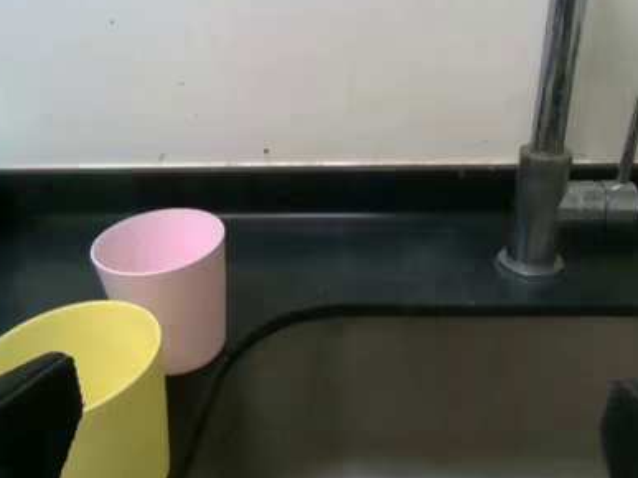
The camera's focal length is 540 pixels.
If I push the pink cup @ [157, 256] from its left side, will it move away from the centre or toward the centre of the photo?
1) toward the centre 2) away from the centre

1)

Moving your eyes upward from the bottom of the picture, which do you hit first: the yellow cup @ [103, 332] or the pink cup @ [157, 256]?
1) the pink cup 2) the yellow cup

2)

